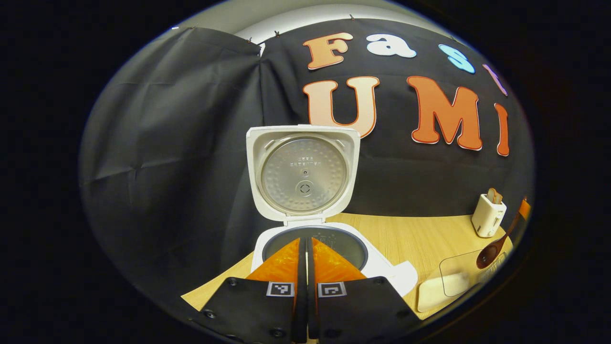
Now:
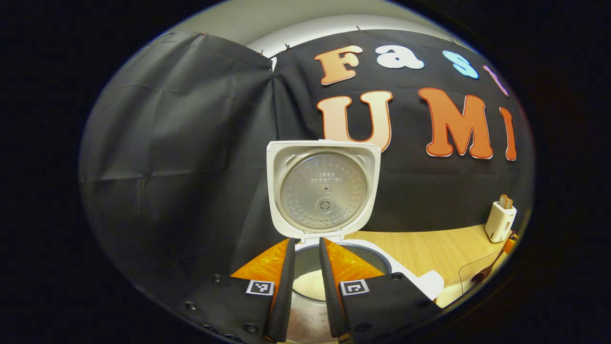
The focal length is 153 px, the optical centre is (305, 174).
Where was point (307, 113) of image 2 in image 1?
[293, 97]
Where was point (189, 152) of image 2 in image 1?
[176, 140]
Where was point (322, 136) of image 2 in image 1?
[307, 120]
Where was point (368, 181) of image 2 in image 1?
[347, 165]
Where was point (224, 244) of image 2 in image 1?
[214, 229]
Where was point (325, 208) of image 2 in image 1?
[305, 191]
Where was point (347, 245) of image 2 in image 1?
[328, 229]
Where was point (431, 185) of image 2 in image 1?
[416, 171]
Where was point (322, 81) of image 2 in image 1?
[309, 66]
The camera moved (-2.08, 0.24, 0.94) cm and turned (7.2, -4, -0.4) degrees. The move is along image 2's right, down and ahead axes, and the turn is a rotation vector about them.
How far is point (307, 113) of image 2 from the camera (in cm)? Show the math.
In image 1: (293, 97)
Lens distortion: too large to triangulate
Depth by eye ≈ 73.0 cm
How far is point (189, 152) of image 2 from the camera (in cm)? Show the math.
In image 1: (176, 140)
Lens distortion: too large to triangulate
Depth by eye ≈ 46.3 cm
